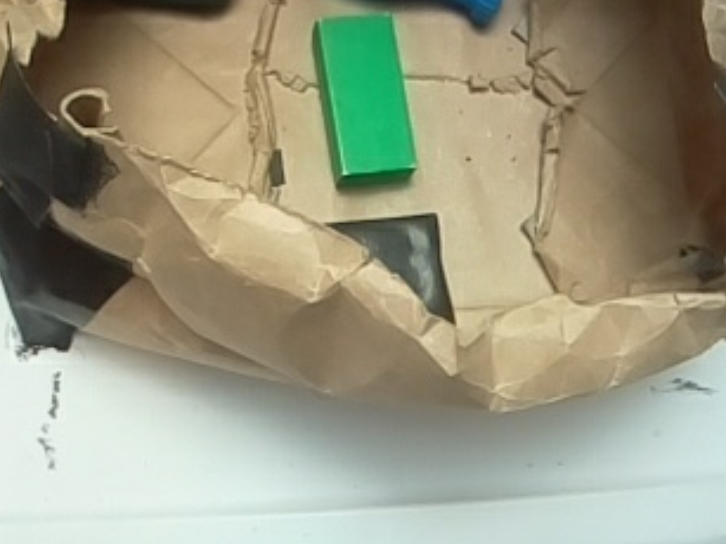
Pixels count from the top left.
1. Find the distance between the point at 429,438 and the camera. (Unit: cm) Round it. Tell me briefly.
27 cm from the camera.
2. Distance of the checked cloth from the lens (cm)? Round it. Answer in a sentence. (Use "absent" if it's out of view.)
absent
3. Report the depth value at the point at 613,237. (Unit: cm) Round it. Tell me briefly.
30 cm, roughly.
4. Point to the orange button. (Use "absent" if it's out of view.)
absent
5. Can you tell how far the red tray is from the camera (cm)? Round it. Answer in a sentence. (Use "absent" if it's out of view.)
absent
